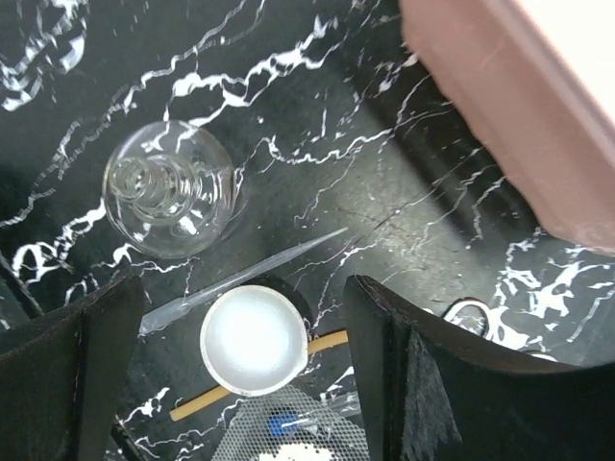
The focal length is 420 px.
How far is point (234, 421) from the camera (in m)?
0.28
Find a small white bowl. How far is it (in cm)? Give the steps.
Pixel: (254, 333)
Edge pixels: (214, 303), (291, 379)
Apparent span = sqrt((291 - 214)**2 + (379 - 303)**2) = 108 px
Real span ~ 6.5 cm
Depth = focal length * real span / apparent span = 420 * 6.5 / 108 = 25.3 cm
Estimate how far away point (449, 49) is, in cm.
19.9
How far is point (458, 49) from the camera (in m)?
0.19
